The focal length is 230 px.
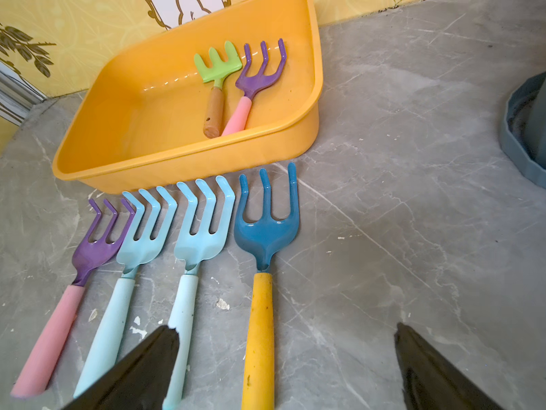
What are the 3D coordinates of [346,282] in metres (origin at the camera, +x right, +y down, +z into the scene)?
(0.066, 0.064, 0.204)

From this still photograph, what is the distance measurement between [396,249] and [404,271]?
18mm

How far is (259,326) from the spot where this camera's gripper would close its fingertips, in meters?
0.11

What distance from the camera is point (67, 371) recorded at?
250 millimetres

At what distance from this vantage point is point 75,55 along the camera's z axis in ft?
1.67

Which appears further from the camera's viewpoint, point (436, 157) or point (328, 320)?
point (436, 157)

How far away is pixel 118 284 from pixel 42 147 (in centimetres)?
42.0

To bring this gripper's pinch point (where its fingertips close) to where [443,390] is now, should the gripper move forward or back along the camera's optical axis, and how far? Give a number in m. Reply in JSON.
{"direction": "back", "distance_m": 0.033}

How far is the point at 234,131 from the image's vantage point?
0.978 ft

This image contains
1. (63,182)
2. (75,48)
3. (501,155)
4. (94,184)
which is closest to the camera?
(501,155)

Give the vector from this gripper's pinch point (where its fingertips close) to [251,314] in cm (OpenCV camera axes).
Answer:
(-2.0, 3.7, 10.4)

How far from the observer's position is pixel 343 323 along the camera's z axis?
0.19m

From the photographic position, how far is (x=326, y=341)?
0.623ft

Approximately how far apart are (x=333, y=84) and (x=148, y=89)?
33.8cm

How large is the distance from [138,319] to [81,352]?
0.07 meters

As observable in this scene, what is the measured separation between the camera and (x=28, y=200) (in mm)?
413

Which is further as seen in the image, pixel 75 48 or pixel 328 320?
pixel 75 48

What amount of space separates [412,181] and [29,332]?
473mm

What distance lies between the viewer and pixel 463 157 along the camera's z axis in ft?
0.72

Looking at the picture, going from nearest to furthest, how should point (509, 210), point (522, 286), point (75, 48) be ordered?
point (522, 286) < point (509, 210) < point (75, 48)

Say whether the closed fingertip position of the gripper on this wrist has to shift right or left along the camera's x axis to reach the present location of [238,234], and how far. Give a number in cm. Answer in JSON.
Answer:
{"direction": "left", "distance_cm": 3.8}

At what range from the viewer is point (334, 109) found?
0.29 metres

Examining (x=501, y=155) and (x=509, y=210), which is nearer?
(x=509, y=210)

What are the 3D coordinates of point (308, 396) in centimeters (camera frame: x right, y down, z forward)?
(2.8, 13.9, 17.8)

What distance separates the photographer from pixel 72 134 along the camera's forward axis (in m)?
0.32

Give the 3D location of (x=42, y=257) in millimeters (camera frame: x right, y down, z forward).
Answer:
(-335, 71, 339)

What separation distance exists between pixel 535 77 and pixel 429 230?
0.17 m
